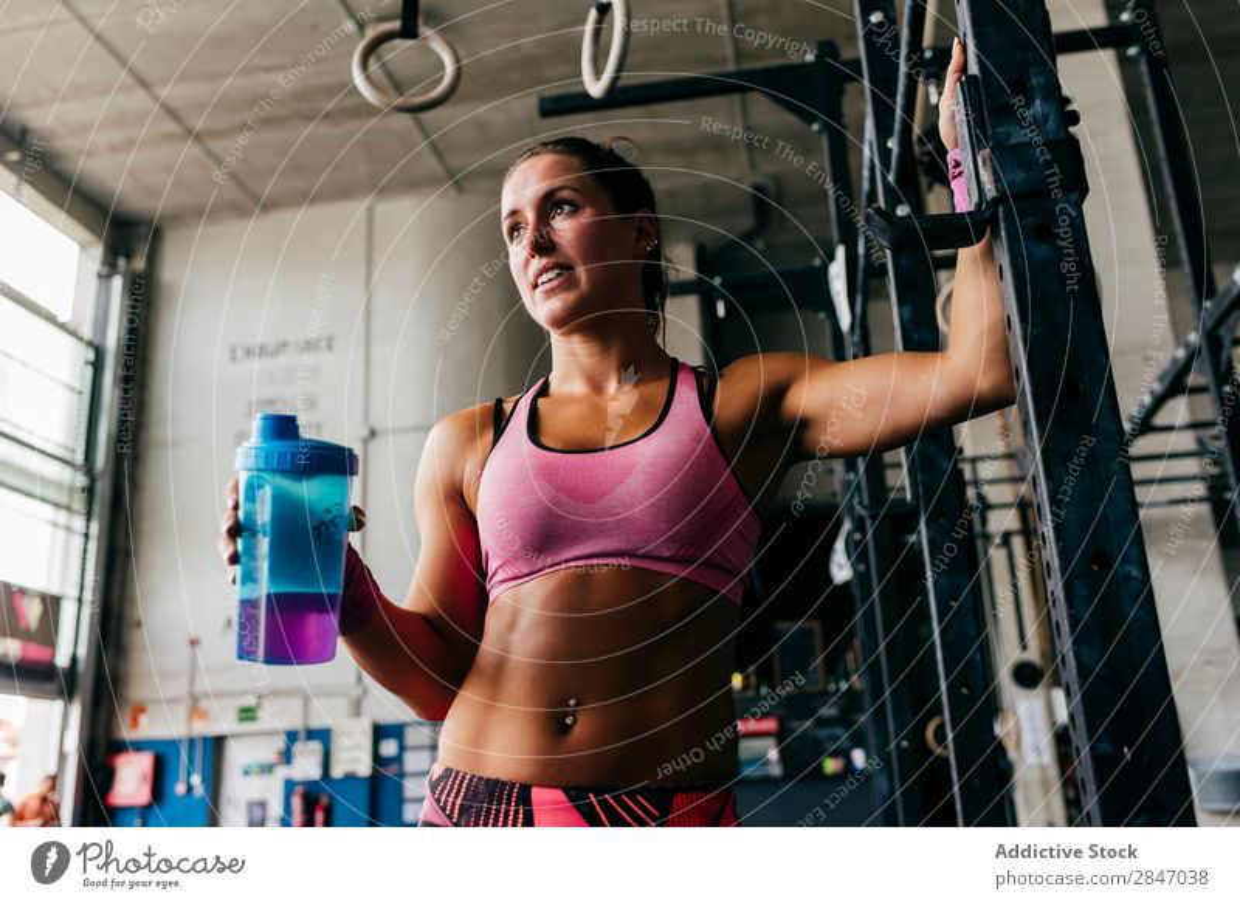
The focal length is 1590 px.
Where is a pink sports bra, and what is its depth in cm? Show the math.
Position in the image: (617, 501)
Opposite edges: (478, 497), (747, 501)
Apparent span = √((747 − 478)² + (501 − 497)²) = 269 px
Actual span ≈ 27.8 cm
Distance = focal length × actual span / apparent span = 1590 × 27.8 / 269 = 164.3 cm
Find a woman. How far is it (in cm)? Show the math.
Position in the image: (619, 516)
Opposite edges: (451, 820), (954, 58)
Apparent span = √((954 − 451)² + (820 − 58)²) = 913 px
Actual span ≈ 94.4 cm
Distance = focal length × actual span / apparent span = 1590 × 94.4 / 913 = 164.4 cm
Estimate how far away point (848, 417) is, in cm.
161.5
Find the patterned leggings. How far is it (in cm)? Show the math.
Position in the image: (571, 803)
Opposite edges: (428, 799), (735, 809)
Apparent span = √((735 − 428)² + (809 − 799)²) = 307 px
Actual span ≈ 30.6 cm
Distance = focal length × actual span / apparent span = 1590 × 30.6 / 307 = 158.5 cm
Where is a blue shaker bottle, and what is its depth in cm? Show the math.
Position in the image: (290, 541)
Opposite edges: (287, 662), (293, 417)
Apparent span = √((293 − 287)² + (662 − 417)²) = 245 px
Actual span ≈ 23.8 cm
Distance = focal length × actual span / apparent span = 1590 × 23.8 / 245 = 154.5 cm
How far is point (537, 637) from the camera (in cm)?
163.5
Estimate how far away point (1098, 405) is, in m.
1.389
